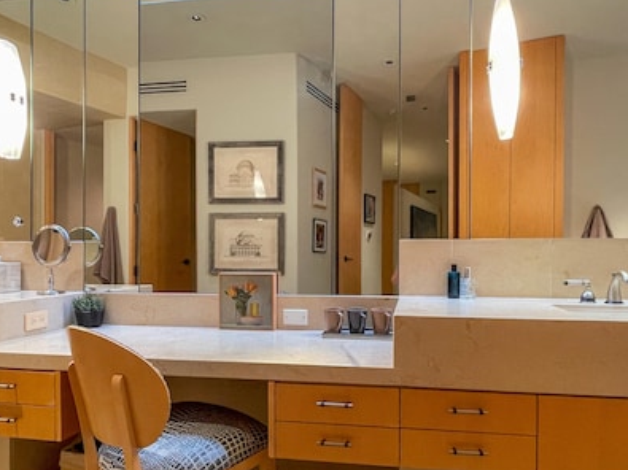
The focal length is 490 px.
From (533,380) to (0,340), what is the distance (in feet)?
5.84

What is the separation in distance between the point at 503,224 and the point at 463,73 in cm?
64

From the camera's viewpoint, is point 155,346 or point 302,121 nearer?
point 155,346

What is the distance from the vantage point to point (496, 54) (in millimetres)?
1996

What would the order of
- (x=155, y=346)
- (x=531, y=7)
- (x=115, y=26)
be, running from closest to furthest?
(x=155, y=346), (x=531, y=7), (x=115, y=26)

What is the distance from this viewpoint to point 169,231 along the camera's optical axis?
218 cm

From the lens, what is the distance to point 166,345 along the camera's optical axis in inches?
66.7

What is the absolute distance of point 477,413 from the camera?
1289 millimetres

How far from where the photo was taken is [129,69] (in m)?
2.28

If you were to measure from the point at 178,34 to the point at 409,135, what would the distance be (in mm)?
1116

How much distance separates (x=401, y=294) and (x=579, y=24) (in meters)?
1.25

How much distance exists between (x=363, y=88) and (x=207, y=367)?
4.30ft

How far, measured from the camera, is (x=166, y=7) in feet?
7.43

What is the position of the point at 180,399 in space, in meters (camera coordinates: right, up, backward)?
(-0.60, -0.74, -2.13)

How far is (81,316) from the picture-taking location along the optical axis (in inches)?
82.1

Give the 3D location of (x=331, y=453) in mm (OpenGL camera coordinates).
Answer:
(51, -631, -1350)

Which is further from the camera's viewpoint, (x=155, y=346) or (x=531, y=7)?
(x=531, y=7)

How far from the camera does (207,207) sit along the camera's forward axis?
214 centimetres

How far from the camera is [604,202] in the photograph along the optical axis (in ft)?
6.07

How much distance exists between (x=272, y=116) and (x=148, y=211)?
0.70m

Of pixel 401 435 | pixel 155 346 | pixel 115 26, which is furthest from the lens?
pixel 115 26

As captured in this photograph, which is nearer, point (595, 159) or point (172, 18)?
point (595, 159)

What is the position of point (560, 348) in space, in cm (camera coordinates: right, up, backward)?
(66, -30, -125)
